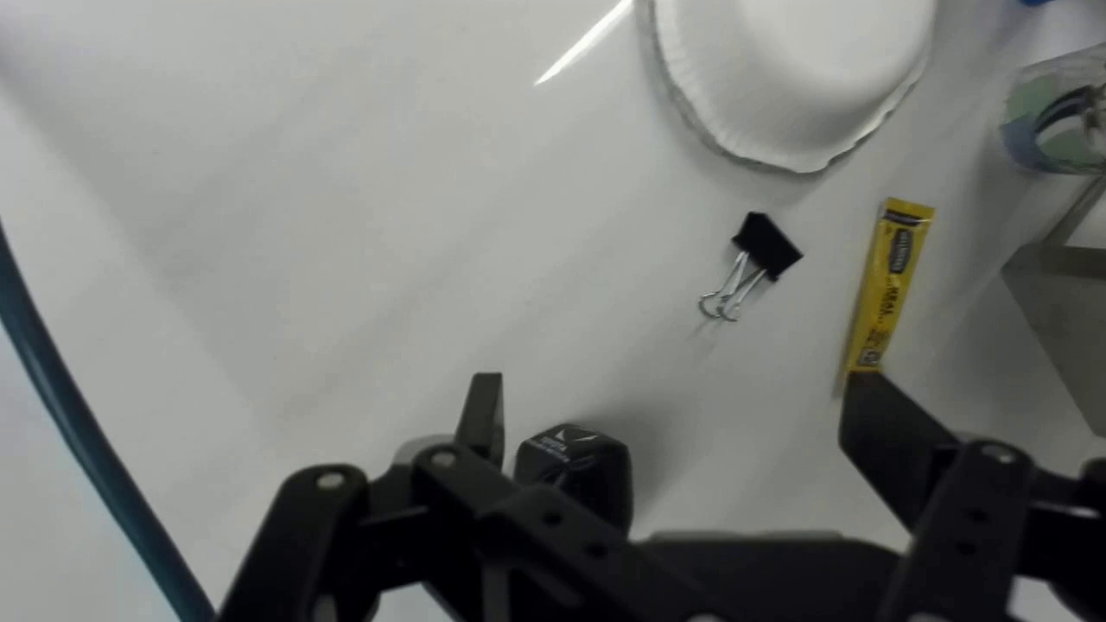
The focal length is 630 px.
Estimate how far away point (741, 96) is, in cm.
28.0
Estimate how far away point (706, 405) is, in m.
0.336
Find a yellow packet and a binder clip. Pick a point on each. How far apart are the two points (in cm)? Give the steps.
Yellow packet: pixel (891, 284), depth ≈ 35.4 cm
Binder clip: pixel (766, 247), depth ≈ 32.0 cm
Difference across the image ≈ 8.2 cm
Depth difference = 35.4 - 32.0 = 3.4 cm
Distance = sqrt(difference across the image^2 + depth difference^2) = sqrt(8.2^2 + 3.4^2) = 8.9 cm
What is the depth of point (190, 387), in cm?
25.5
